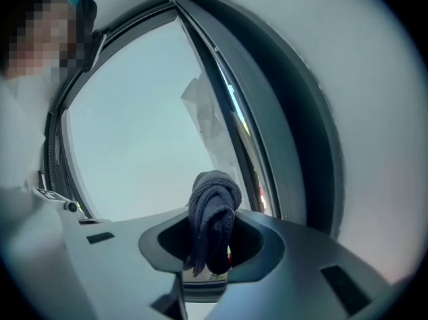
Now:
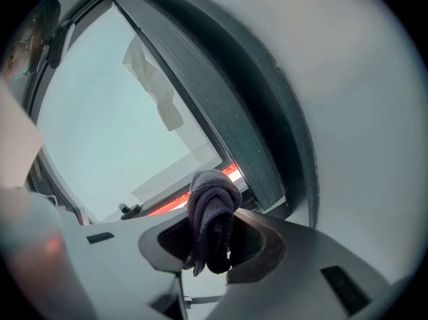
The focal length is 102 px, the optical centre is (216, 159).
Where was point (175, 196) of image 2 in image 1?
hidden
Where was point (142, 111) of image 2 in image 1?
[192, 158]
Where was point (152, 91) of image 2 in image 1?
[213, 152]
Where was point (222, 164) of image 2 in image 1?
hidden
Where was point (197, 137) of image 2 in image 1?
hidden
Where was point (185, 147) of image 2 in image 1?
hidden
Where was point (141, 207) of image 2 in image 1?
hidden
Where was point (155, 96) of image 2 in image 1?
[217, 161]
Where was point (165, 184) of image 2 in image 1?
hidden
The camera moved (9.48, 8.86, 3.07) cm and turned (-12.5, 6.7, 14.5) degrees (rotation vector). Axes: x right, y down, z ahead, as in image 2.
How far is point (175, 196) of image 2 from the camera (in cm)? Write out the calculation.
Same point in image 1: hidden, so can't triangulate
Depth ≈ 27.6 cm
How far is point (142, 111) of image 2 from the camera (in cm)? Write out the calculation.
Same point in image 1: (192, 158)
Lens distortion: too large to triangulate
Depth ≈ 22.2 cm
